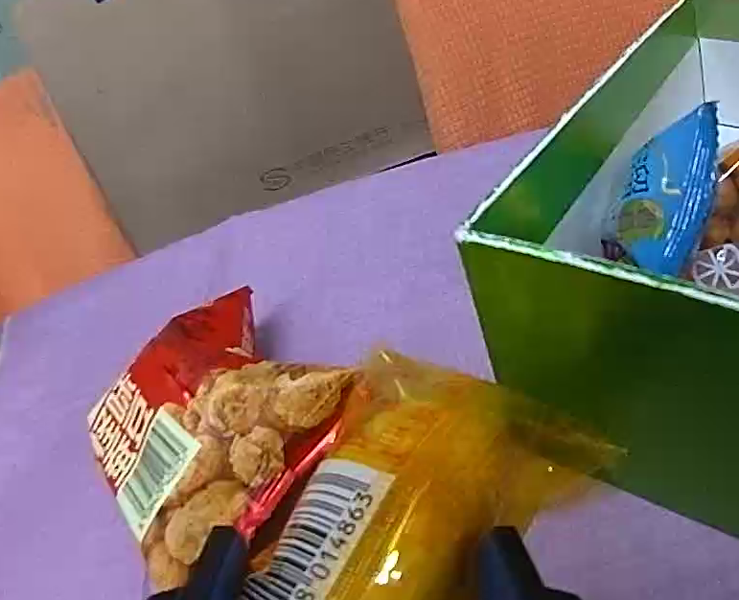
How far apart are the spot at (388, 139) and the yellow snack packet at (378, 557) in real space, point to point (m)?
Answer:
0.593 m
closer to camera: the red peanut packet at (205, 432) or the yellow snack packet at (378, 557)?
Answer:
the yellow snack packet
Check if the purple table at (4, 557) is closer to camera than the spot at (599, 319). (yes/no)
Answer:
no
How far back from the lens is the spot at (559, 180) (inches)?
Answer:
5.5 in
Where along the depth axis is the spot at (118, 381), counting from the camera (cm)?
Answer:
16.9 cm
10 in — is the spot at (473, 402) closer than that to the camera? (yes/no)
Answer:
yes
